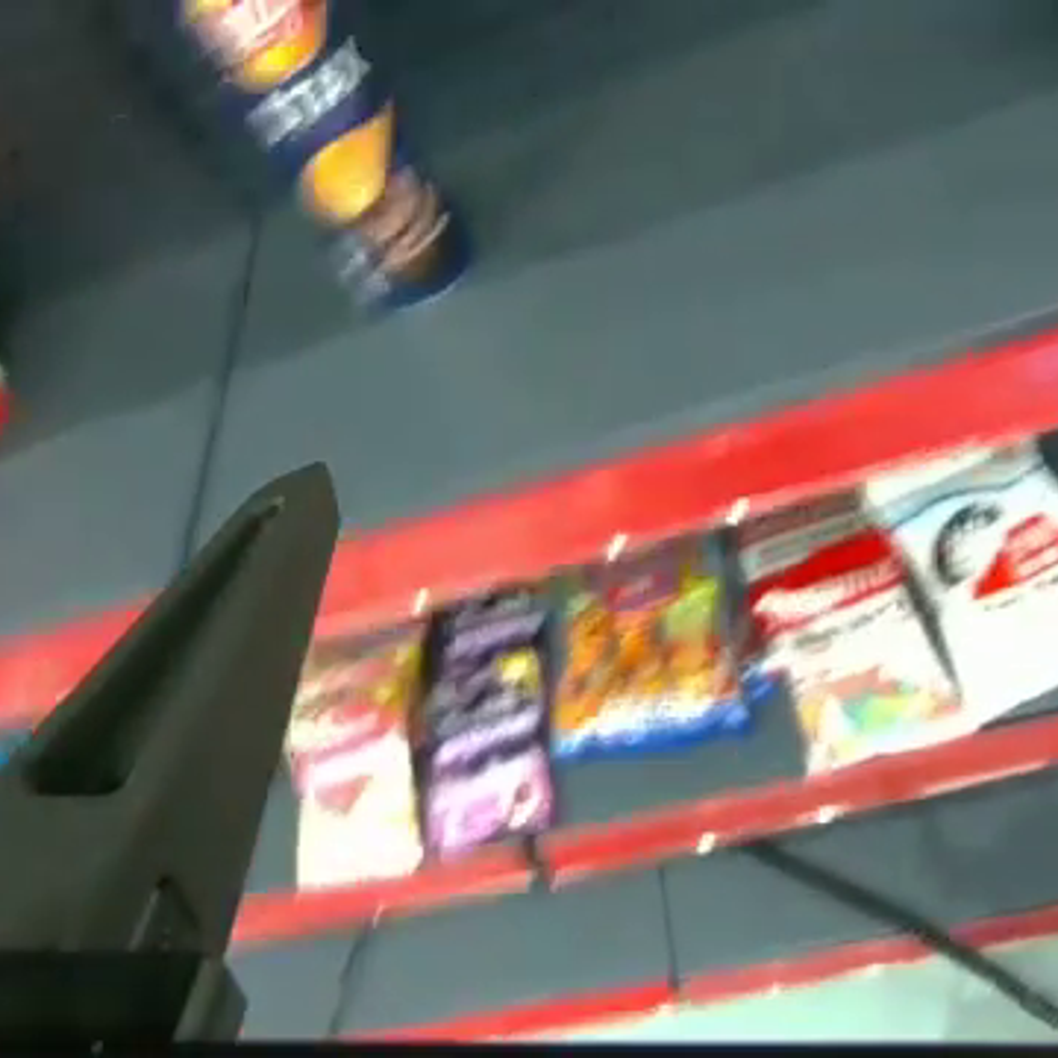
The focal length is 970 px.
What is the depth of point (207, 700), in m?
0.087
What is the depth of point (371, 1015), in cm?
114.6
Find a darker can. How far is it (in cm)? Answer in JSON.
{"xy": [312, 104], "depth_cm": 42.4}
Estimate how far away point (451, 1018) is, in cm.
111.6
